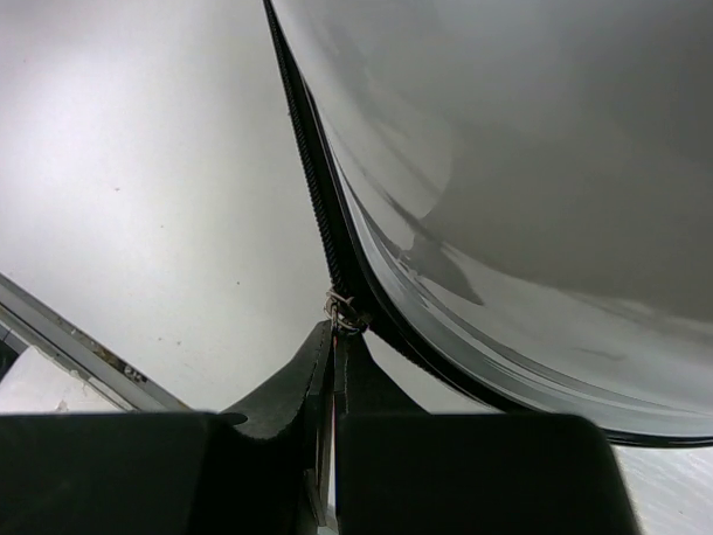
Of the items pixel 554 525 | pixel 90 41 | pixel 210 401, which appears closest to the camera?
pixel 554 525

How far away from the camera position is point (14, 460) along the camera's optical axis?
32 mm

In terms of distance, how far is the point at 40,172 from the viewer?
1.091 feet

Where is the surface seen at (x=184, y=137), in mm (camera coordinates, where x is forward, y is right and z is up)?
(313, -117, 88)

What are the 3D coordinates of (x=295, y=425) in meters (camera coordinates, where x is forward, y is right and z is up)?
(0.071, -0.009, -0.024)

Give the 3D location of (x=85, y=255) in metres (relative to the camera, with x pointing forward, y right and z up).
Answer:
(0.304, -0.180, 0.008)

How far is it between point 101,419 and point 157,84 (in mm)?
353

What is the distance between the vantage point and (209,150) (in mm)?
306

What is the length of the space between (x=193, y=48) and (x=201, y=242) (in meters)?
0.151

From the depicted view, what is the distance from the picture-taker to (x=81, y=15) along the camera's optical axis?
1.205 ft

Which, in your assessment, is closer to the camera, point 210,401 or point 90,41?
point 210,401

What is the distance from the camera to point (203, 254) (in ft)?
0.934

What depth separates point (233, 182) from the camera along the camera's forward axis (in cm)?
29.5

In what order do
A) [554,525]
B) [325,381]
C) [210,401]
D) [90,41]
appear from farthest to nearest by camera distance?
[90,41]
[210,401]
[325,381]
[554,525]

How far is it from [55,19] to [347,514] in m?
0.475

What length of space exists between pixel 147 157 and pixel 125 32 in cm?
11.6

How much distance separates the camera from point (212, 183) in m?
0.298

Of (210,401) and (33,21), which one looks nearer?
(210,401)

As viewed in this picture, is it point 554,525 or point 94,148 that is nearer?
point 554,525

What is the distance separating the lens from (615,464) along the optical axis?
32mm

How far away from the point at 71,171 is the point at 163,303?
0.132m

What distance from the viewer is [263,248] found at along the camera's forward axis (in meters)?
0.277

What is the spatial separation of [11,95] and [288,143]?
0.246 metres
